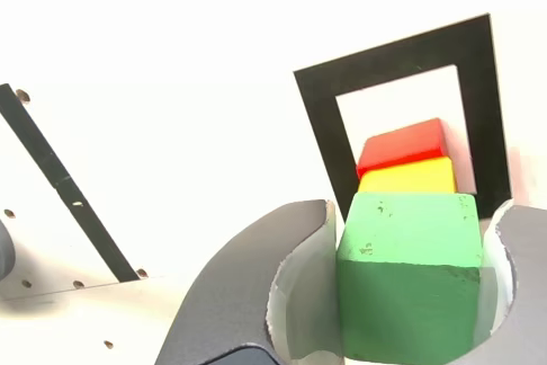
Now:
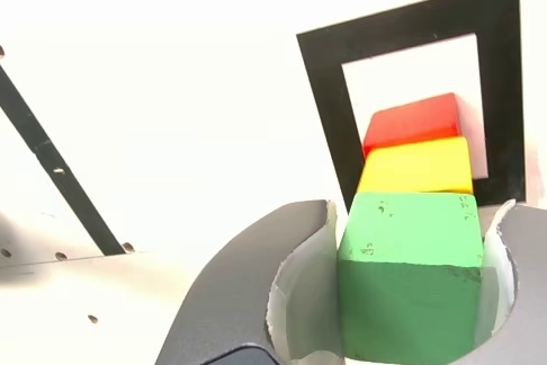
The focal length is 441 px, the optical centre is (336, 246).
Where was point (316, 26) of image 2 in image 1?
[311, 64]
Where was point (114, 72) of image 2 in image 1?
[128, 112]
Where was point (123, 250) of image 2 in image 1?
[137, 276]
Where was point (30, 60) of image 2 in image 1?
[53, 104]
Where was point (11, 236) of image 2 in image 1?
[32, 267]
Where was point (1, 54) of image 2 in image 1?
[27, 100]
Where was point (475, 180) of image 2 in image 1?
hidden
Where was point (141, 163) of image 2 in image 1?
[153, 194]
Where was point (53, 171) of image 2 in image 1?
[72, 205]
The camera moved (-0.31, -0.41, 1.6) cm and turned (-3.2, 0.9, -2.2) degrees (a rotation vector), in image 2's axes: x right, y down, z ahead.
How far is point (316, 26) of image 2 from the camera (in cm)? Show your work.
Match in image 1: (311, 64)
Lens distortion: small
Corrected for the turn = (311, 64) rotated by (3.2, -0.9, 2.2) degrees = (311, 33)
Shift in y = 33 - 26 = 7 px, too small to triangulate
Depth by eye ≈ 20.1 cm
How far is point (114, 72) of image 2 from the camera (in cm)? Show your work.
Match in image 1: (128, 112)
Lens distortion: small
Corrected for the turn = (128, 112) rotated by (3.2, -0.9, 2.2) degrees = (121, 75)
Shift in x = 121 - 114 = 7 px, too small to triangulate
Depth by eye ≈ 23.3 cm
